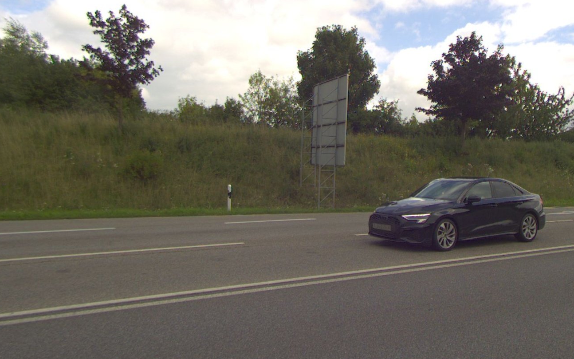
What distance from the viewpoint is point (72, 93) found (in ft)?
96.6

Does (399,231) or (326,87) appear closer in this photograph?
(399,231)

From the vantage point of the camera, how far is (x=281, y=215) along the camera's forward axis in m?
13.7

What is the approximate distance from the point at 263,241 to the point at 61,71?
26.3m

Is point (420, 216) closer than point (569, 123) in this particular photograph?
Yes

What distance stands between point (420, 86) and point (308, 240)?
21606 mm

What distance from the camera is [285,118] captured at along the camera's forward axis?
31155 mm

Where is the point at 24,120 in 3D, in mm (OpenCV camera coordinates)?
(-13026, -2875, 22941)

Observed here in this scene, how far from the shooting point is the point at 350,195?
2131 cm

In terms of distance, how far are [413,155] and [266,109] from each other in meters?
10.8

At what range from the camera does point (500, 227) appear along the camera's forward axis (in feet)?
29.5

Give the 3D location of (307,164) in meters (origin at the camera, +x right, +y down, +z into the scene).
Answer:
(1.06, -0.72, 21.67)

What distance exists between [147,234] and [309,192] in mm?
11798

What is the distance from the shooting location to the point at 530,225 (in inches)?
378

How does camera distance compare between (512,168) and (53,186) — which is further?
(512,168)

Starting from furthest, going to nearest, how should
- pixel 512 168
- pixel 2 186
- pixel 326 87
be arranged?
pixel 512 168
pixel 326 87
pixel 2 186

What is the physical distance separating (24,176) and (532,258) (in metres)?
18.4

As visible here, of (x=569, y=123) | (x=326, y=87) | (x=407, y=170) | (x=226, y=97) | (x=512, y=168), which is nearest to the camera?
(x=326, y=87)

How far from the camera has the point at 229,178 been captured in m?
20.4

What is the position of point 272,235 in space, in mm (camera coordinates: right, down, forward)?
(-300, 1203, 9829)

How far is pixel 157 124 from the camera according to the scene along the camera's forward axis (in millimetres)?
24597

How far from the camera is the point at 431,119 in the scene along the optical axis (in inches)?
1365

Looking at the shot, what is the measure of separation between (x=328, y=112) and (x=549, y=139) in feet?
78.3
